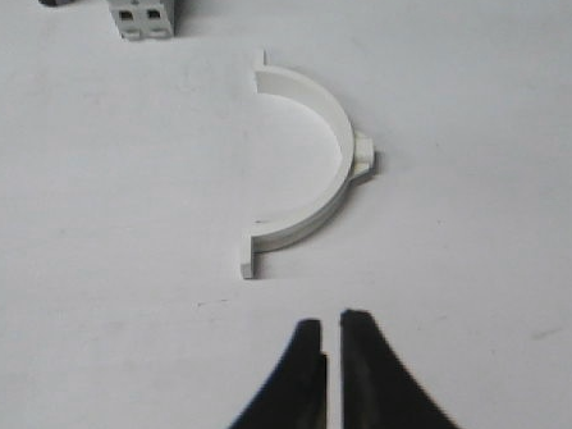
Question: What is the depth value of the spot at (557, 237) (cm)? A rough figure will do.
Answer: 34 centimeters.

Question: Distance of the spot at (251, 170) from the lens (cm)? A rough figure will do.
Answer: 38 centimeters.

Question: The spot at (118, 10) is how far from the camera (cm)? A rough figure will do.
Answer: 41 centimeters.

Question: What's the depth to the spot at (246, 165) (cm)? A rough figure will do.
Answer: 38 centimeters.

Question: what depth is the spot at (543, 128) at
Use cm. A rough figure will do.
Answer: 38 centimeters.

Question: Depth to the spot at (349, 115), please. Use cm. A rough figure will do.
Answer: 39 centimeters.

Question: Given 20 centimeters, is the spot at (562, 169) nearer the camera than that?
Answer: No.

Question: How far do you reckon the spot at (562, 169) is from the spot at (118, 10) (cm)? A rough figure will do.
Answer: 29 centimeters.

